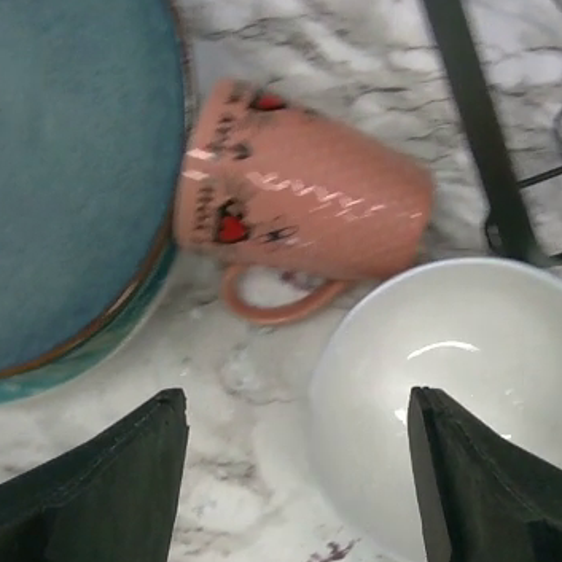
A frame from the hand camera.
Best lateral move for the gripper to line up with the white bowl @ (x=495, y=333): right.
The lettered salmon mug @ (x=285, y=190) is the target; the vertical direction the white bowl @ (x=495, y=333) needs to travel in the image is up.
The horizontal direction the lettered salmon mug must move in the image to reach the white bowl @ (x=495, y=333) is right.
